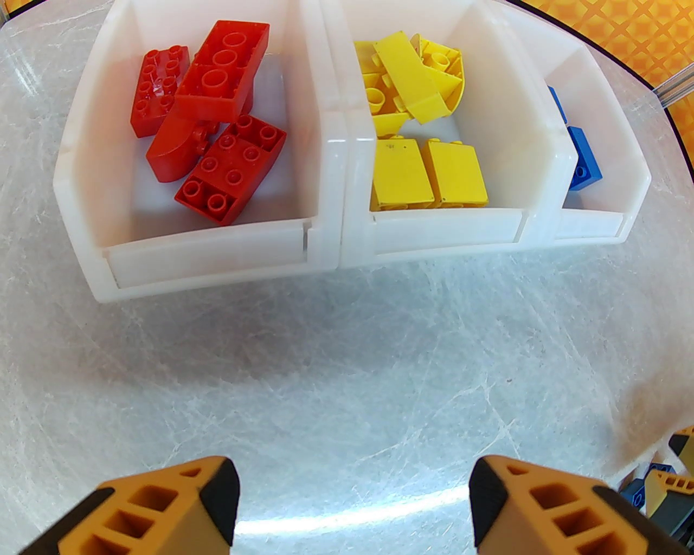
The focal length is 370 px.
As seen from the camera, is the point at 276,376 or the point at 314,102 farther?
the point at 276,376

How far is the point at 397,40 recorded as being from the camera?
0.16 m

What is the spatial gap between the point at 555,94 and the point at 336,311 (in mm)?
257

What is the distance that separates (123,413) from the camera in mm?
162

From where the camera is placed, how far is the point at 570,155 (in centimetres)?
15.7

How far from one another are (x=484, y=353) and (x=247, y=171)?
174mm

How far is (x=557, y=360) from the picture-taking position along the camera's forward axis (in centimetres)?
22.6

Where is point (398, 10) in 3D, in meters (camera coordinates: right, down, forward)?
(0.035, -0.186, 0.181)

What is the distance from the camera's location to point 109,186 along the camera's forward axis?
14.3 cm

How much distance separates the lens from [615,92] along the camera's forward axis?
335 mm

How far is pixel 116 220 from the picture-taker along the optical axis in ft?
0.51

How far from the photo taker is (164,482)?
0.224ft

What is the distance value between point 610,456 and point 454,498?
173 mm

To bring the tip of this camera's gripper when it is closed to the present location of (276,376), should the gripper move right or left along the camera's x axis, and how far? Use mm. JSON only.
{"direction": "left", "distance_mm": 31}

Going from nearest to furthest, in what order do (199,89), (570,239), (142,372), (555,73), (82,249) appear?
(82,249) → (199,89) → (142,372) → (570,239) → (555,73)

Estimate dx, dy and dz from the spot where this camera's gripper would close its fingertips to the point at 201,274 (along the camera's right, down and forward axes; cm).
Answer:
(-5.8, -5.3, 5.9)

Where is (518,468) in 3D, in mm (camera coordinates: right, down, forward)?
(45, 46, 78)

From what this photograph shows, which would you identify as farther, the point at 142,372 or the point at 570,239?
the point at 570,239

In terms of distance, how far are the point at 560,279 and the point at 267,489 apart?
0.24 m

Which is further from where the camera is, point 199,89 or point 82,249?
point 199,89

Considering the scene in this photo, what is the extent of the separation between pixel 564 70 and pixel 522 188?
0.578ft

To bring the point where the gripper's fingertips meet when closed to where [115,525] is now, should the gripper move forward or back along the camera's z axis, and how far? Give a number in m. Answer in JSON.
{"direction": "back", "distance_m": 0.042}

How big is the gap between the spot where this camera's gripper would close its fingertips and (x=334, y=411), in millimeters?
99

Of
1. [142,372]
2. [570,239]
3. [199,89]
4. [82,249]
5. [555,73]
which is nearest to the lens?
[82,249]

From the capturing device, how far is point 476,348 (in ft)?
0.70

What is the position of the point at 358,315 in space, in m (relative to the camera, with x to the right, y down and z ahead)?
(0.007, 0.013, 0.200)

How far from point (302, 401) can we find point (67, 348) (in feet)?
0.47
